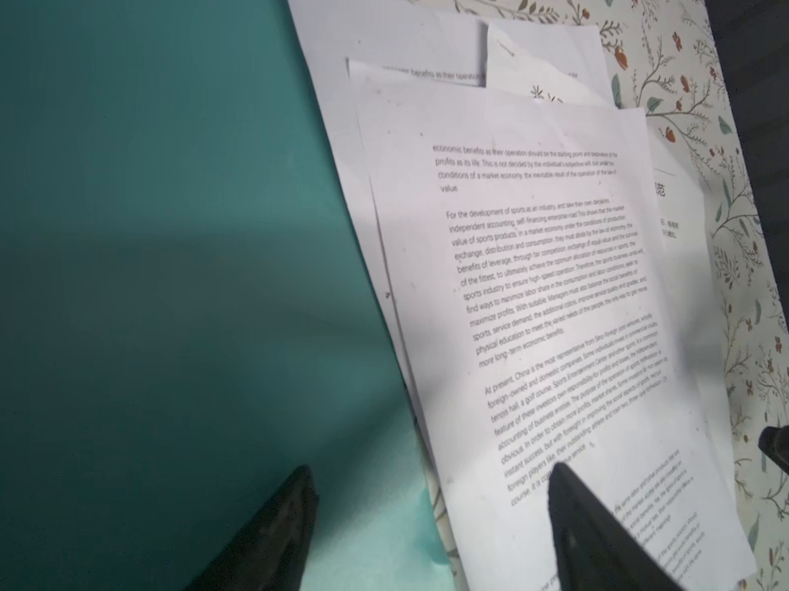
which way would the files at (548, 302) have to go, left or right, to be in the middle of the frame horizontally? Left.
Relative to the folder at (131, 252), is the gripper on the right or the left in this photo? Right.
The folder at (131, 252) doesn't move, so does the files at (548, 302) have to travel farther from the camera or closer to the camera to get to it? Closer.
